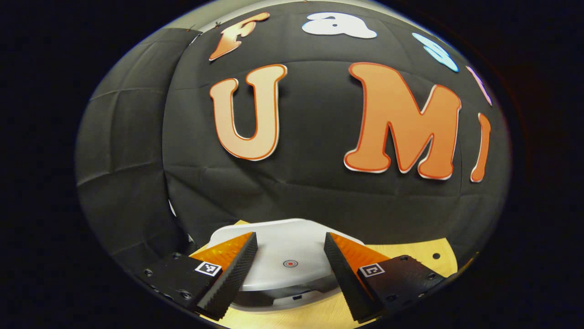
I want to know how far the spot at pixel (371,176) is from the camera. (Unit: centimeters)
About 34.3 centimeters.
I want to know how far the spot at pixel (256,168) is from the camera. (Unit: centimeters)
About 45.9 centimeters.
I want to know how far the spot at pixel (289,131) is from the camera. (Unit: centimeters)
About 37.1 centimeters.
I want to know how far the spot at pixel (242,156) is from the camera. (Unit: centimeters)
About 44.9 centimeters.
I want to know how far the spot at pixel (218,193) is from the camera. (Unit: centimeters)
About 56.2 centimeters.
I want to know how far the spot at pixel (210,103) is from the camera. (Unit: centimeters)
About 43.1 centimeters.
